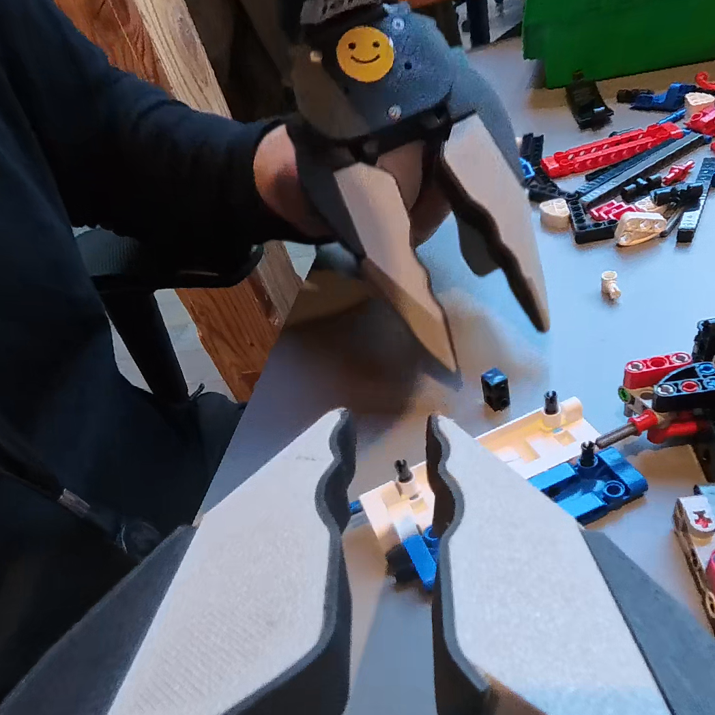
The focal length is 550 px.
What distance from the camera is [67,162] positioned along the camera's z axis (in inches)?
16.88

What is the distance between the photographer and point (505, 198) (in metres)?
0.265

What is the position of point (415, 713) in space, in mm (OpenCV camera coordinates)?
(18, 110, 149)

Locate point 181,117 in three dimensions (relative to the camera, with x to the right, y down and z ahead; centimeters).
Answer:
(-11.6, -15.4, 42.8)

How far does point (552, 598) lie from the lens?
0.074 meters

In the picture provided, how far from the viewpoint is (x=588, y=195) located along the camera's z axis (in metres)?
0.360

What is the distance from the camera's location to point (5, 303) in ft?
0.983

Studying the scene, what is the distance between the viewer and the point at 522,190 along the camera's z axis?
26.7 cm

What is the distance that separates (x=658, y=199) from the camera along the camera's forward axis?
323 millimetres

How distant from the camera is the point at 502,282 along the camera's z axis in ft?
1.072

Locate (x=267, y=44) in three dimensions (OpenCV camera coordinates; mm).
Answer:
(-161, -569, 1221)

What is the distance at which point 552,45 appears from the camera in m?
0.521
